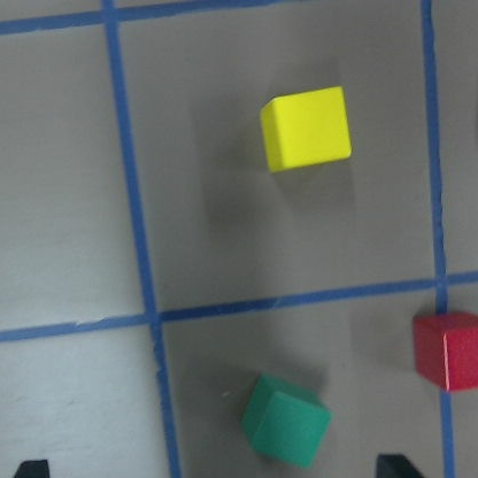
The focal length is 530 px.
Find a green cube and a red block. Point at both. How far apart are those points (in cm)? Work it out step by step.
Green cube: at (285, 419), depth ~ 44.1 cm
Red block: at (459, 345), depth ~ 43.3 cm
Difference across the image ~ 15.3 cm
Depth difference = 44.1 - 43.3 = 0.8 cm
Straight-line distance = sqrt(difference across the image**2 + depth difference**2) = sqrt(15.3**2 + 0.8**2) = 15.3 cm
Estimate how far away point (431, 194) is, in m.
0.463
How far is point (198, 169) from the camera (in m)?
0.453
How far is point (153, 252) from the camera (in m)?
0.460
